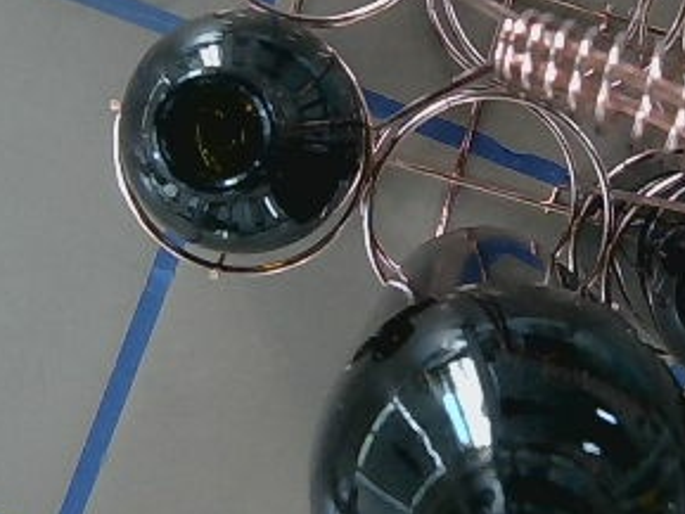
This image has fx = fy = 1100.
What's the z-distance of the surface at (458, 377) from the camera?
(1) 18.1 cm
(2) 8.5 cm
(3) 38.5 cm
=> 1
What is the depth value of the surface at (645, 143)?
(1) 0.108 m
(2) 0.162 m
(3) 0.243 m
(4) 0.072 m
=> 2
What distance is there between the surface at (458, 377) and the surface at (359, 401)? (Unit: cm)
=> 2.0 cm
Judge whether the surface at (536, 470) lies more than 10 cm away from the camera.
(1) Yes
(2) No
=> 1
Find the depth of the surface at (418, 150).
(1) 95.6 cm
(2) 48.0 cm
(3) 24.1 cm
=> 2
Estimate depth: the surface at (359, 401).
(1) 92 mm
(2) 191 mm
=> 2
